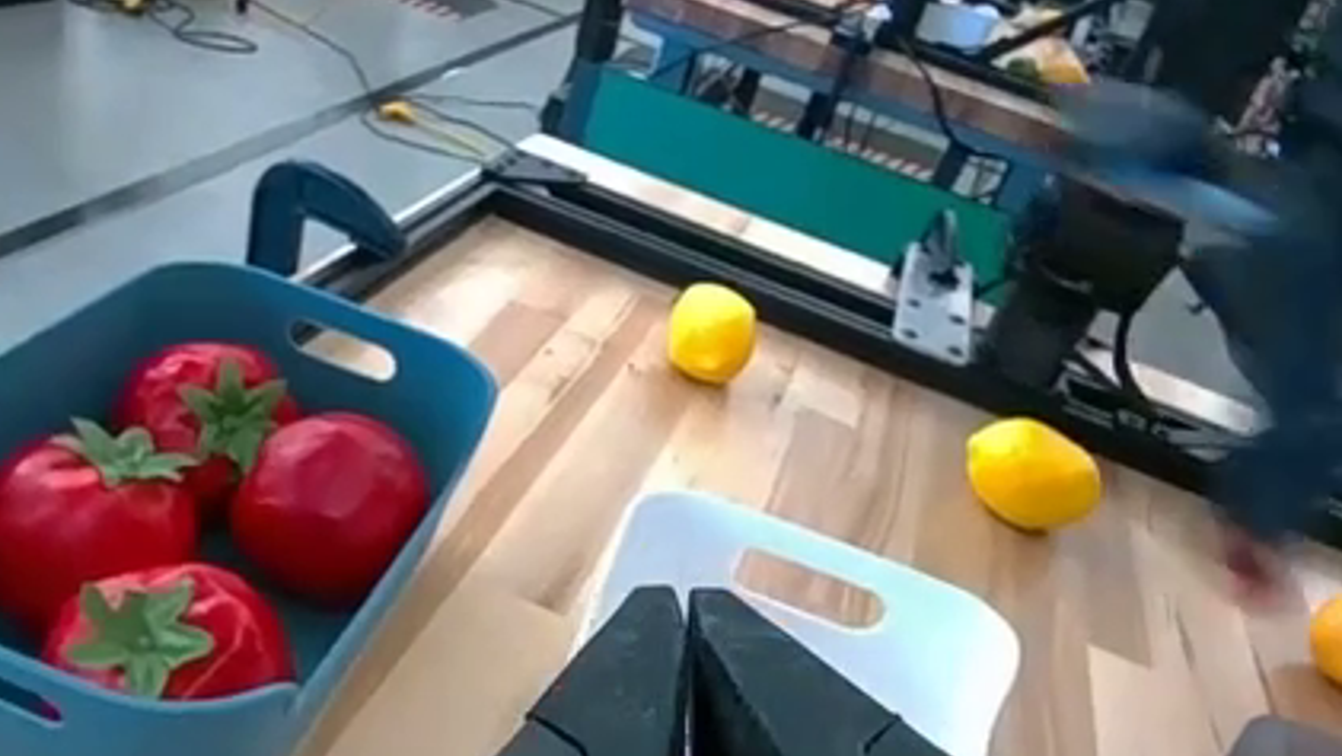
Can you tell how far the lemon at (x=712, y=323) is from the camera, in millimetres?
576 mm
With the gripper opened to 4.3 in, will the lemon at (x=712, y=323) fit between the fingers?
yes
